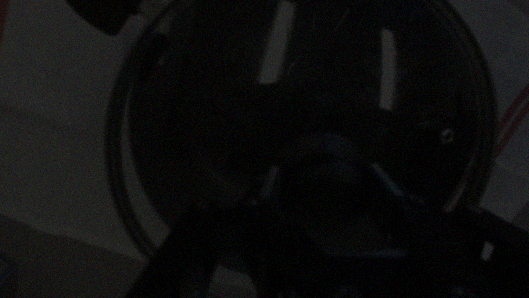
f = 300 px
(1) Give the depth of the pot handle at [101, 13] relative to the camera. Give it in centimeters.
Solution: 17.6
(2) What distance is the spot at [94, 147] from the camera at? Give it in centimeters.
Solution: 30.6
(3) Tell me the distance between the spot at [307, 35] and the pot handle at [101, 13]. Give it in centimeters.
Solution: 12.1
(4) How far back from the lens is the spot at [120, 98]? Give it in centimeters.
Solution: 18.8
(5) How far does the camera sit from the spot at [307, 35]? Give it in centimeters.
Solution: 18.4
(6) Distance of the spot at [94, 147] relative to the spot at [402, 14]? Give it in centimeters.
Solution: 29.5
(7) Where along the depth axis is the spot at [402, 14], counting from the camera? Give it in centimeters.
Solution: 18.3
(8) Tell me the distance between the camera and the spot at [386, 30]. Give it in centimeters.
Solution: 18.6
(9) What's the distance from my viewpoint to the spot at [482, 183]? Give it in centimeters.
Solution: 20.3
